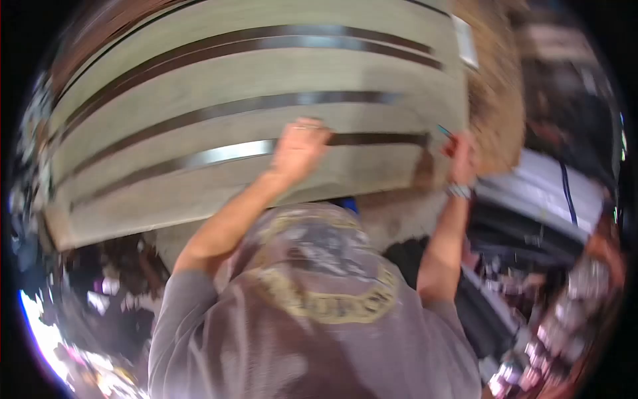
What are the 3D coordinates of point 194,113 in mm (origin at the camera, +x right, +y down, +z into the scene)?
(-288, -213, 364)

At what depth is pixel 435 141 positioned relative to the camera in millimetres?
477

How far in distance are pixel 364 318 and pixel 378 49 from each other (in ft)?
1.821

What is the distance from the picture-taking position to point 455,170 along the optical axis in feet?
1.138

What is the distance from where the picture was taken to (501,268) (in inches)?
70.97

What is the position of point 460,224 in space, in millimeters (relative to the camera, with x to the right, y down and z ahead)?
(283, 36, 346)

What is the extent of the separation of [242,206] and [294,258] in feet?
0.616

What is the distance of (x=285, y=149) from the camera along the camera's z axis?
0.376m

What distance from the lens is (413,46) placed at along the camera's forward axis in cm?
39.1

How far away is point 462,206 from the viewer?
0.345m

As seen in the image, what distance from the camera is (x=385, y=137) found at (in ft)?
1.489

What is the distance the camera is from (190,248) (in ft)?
0.946

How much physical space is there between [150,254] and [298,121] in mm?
1773

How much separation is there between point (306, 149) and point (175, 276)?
32.3 cm

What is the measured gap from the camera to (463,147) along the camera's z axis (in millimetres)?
324

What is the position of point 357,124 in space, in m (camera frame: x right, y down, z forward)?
(0.079, -0.184, 0.423)

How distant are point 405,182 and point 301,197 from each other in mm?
282
